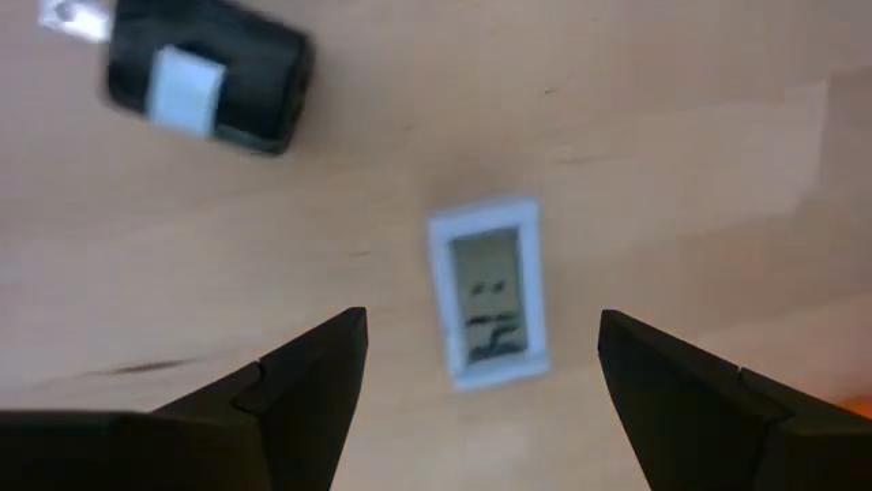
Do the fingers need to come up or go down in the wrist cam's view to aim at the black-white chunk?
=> Up
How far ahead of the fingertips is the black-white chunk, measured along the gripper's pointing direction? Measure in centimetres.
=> 0.8 cm
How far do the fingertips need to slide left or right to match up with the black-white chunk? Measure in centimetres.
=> Left by 6.2 cm
